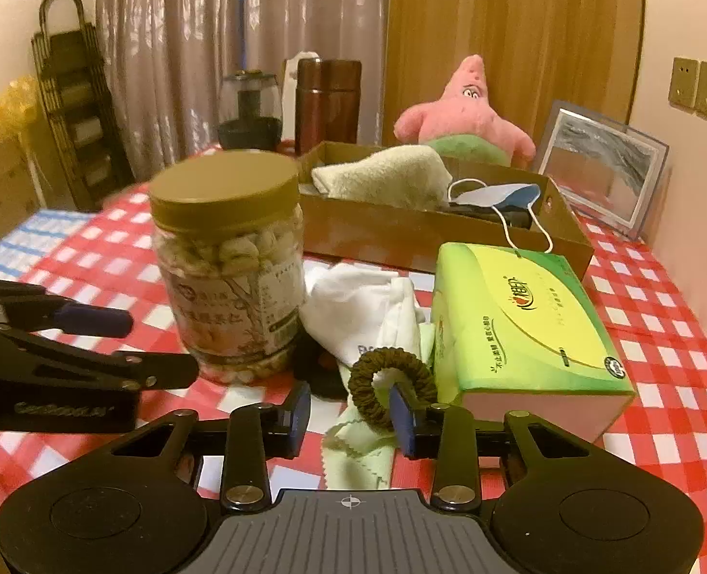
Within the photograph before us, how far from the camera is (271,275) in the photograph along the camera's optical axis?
0.669ft

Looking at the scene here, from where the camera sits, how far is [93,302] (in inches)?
11.49

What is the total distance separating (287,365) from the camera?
250 mm

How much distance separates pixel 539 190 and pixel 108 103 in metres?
2.404

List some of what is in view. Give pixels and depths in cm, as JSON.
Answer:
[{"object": "fuzzy terry towel", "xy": [385, 175], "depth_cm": 34.0}]

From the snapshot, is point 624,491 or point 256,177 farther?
point 256,177

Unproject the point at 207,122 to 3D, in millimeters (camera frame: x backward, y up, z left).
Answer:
(-1619, 854, 747)

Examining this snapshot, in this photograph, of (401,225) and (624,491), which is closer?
(624,491)

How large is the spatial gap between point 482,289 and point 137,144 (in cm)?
229.8

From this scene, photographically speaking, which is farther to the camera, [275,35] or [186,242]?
[275,35]

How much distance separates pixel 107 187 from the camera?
183.5cm

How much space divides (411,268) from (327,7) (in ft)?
4.781

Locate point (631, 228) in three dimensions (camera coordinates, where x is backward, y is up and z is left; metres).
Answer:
(-0.433, 0.097, -0.431)

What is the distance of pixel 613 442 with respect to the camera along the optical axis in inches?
7.52

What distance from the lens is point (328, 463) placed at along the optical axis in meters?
0.187

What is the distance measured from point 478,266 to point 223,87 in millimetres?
581

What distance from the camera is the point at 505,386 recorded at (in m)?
0.139

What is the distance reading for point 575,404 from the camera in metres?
0.140
